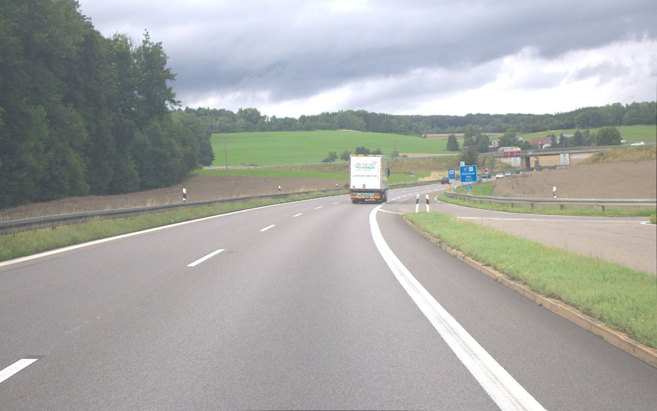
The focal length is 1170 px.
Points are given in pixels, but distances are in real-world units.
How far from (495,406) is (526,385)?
93 cm

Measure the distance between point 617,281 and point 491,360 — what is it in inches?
227

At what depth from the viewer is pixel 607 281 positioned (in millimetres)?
15603

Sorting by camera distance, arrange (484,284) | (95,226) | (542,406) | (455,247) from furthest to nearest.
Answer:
(95,226), (455,247), (484,284), (542,406)

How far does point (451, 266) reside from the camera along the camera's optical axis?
22.4 m

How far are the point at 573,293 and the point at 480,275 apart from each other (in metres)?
5.81

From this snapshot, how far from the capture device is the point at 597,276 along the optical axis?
1606 centimetres

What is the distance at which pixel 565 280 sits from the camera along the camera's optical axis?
15602 millimetres

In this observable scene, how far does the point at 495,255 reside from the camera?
21.8 metres

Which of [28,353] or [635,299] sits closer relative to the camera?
[28,353]

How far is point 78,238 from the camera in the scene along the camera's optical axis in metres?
30.2

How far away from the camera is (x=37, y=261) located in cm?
2398

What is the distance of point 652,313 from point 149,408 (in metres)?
5.74

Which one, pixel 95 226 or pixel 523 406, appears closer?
pixel 523 406

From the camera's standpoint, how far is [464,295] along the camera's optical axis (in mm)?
16682

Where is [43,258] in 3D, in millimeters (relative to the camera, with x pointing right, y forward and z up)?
(-5939, 24663, -1196)

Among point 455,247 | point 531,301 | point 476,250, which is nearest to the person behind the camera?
point 531,301

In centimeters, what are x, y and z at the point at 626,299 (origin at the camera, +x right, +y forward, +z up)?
(333, 1301, -108)

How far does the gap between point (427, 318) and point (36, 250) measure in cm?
1433

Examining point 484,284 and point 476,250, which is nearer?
point 484,284

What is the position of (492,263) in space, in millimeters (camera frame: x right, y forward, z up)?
(3051, 21473, -1128)

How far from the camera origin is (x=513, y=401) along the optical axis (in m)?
8.48

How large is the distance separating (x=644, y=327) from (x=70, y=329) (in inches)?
231
